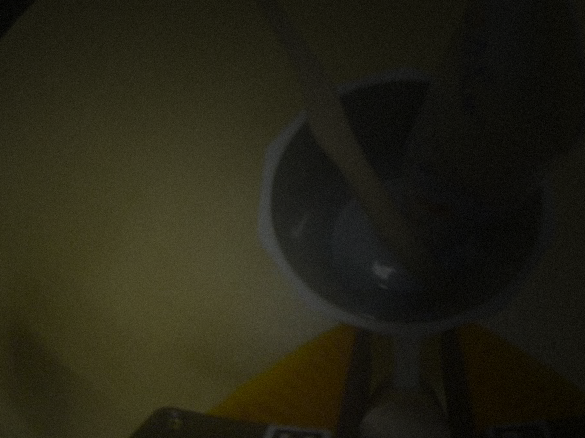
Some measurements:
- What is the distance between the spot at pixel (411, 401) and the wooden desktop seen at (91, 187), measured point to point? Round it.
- Around 0.24 m
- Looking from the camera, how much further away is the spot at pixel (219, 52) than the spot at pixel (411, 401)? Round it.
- Around 0.15 m
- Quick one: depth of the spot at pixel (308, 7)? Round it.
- Around 0.25 m
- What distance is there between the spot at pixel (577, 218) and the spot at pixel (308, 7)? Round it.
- Around 0.23 m
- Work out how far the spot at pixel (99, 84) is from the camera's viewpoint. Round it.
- Around 0.28 m
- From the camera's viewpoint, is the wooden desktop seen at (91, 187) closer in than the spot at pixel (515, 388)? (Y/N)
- N
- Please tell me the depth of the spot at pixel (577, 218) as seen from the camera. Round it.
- Around 0.18 m
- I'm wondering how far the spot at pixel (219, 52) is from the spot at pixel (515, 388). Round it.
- Around 0.26 m
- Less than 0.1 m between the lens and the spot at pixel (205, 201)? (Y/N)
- N
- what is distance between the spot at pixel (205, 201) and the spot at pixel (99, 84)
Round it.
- Around 0.15 m
